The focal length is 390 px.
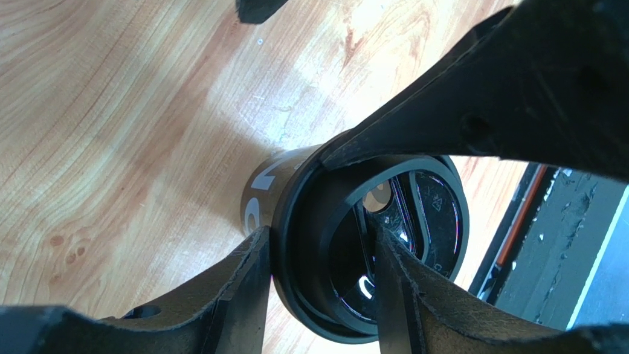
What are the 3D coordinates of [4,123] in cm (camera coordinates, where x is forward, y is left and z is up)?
(17.5, 13.6, 2.3)

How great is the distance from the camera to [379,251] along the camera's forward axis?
123mm

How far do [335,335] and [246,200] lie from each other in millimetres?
89

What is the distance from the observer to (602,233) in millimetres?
406

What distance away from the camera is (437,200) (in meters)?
0.152

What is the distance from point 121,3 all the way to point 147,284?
141 mm

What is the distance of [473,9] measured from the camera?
0.300 m

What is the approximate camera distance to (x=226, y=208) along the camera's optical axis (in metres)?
0.224

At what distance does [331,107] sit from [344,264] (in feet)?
0.445

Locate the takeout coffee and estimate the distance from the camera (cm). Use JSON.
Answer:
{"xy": [345, 211], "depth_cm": 13.0}

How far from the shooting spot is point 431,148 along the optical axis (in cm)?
8.3

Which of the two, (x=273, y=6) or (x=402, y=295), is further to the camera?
(x=273, y=6)

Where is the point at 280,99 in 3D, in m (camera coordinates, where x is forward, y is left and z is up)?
(0.233, 0.020, 0.045)

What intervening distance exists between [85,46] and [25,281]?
11.4 centimetres

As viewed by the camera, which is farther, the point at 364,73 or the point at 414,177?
the point at 364,73

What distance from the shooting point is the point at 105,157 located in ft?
0.637

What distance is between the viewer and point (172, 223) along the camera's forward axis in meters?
0.211

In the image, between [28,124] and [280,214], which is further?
[28,124]
